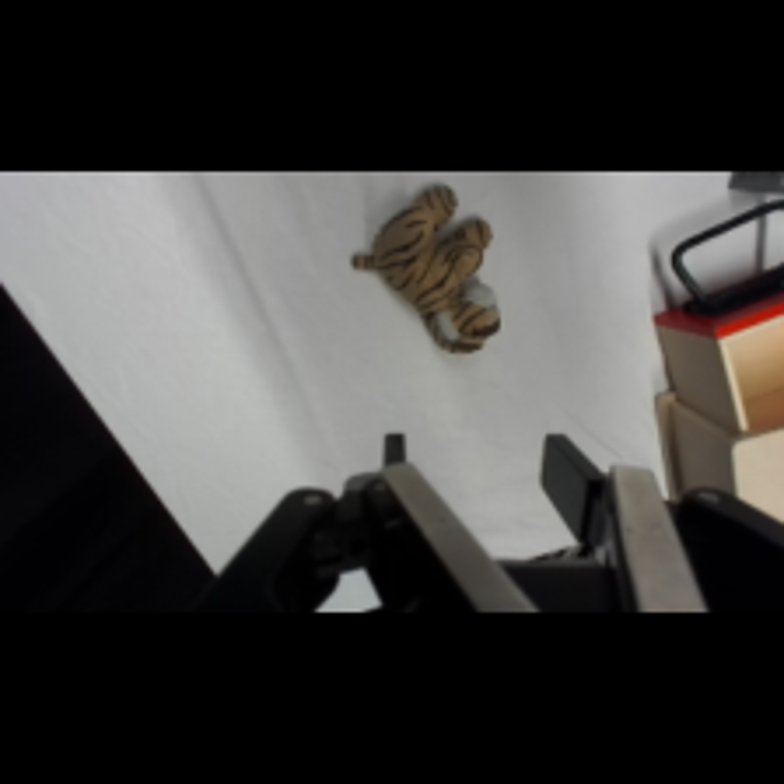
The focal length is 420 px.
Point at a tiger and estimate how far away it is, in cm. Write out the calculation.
Position in the image: (435, 274)
Edge pixels: (393, 220), (499, 317)
Size in pixels = sqrt((499 - 393)^2 + (317 - 220)^2) = 144 px
Real size ≈ 11.9 cm
Distance from the camera = focal length * real size / size in pixels = 420 * 11.9 / 144 = 34.7 cm
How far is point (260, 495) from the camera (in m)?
0.48
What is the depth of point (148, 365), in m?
0.42
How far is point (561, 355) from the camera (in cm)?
42.1
